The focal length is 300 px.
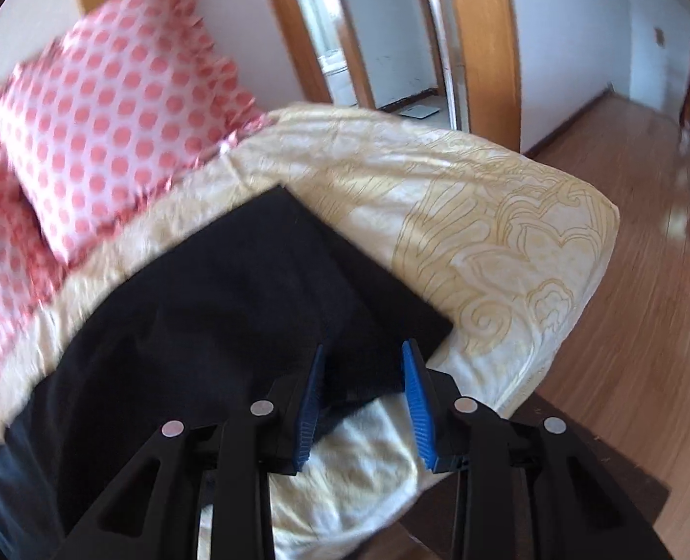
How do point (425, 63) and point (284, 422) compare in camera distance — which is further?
point (425, 63)

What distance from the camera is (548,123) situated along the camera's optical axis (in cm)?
128.5

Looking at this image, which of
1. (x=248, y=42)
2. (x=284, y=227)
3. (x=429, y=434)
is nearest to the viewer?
(x=429, y=434)

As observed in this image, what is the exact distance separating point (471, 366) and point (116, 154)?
1.553ft

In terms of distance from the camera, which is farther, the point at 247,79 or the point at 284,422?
the point at 247,79

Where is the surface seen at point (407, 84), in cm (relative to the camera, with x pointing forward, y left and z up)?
(218.4, -52.2, 170.2)

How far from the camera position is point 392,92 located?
2.17 meters

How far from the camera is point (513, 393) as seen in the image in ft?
0.40

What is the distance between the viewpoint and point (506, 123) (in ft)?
3.77

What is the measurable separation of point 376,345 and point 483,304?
0.06m

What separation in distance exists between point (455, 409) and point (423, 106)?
8.813 feet

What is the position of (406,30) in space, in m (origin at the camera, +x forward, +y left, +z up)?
(1.807, -0.475, 2.049)

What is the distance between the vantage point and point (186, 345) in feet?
0.52

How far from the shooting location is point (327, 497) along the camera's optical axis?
0.10m

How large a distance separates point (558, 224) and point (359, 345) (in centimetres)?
14.2

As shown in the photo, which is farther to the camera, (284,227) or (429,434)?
(284,227)

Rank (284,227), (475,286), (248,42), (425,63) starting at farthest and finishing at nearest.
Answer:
(425,63) → (248,42) → (284,227) → (475,286)

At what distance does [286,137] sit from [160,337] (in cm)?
29.0

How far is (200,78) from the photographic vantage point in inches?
13.52

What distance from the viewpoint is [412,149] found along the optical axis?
246 mm

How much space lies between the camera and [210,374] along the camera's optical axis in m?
0.14

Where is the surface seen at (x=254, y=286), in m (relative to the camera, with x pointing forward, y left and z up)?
(0.183, 0.056, -0.004)

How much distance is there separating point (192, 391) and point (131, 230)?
1.066ft
